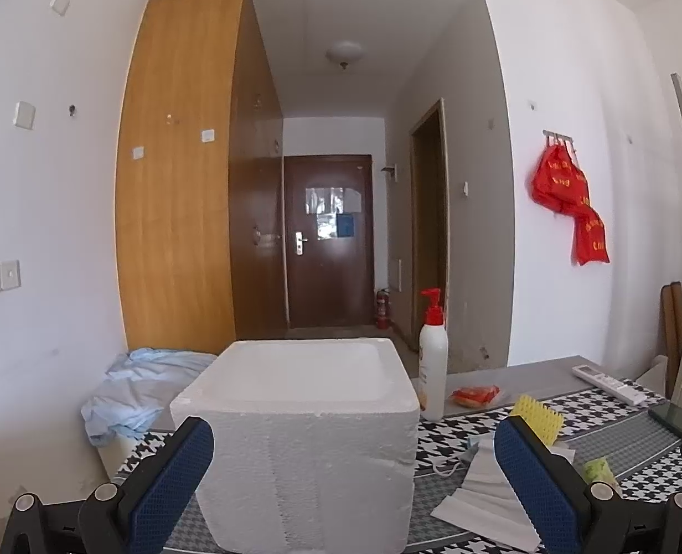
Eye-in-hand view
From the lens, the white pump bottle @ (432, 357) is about 0.47 m away.
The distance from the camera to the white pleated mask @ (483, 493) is 0.29 m.
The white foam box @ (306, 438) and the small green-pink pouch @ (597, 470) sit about 0.33 m from each other.
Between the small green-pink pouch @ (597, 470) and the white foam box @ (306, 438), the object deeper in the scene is the small green-pink pouch.
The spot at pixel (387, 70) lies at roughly 2.65 m from the camera.
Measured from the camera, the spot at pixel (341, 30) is 2.00 m away.
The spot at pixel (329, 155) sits 3.89 m from the camera.
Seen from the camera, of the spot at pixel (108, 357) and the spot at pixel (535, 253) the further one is the spot at pixel (535, 253).
